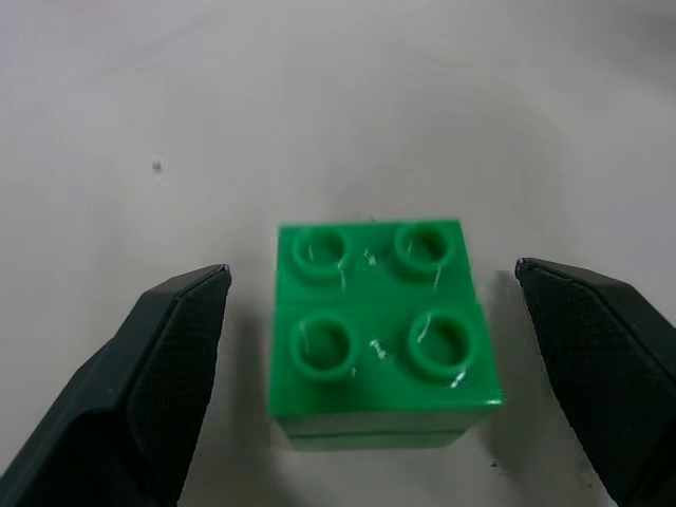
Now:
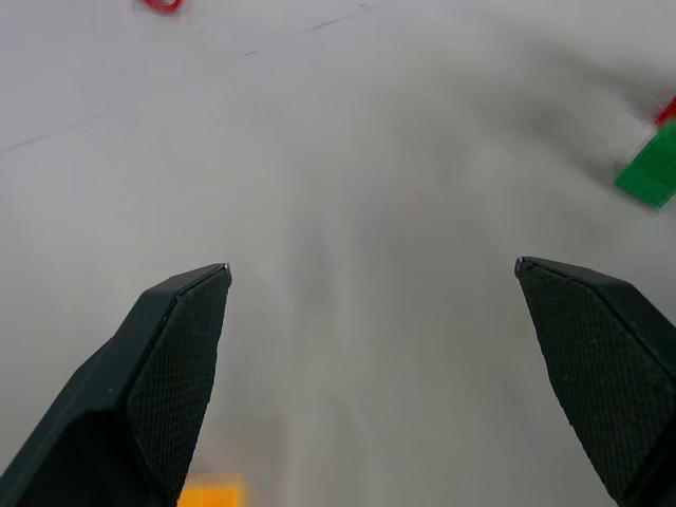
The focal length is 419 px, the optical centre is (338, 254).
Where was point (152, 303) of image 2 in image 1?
on the gripper
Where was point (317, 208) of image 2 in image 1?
hidden
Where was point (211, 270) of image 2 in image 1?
on the gripper
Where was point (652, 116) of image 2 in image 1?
out of view
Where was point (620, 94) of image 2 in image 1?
out of view
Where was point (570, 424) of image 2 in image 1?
on the gripper
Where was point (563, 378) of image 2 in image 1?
on the gripper
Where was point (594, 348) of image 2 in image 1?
on the gripper
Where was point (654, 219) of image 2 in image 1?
out of view
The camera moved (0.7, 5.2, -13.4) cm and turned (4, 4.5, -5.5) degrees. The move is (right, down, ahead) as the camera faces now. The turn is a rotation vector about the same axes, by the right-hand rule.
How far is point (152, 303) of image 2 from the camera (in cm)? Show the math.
In image 1: it moves with the camera, so can't triangulate
Estimated depth ≈ 7.1 cm
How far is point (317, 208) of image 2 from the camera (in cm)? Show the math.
In image 1: hidden, so can't triangulate
Estimated depth ≈ 23.2 cm
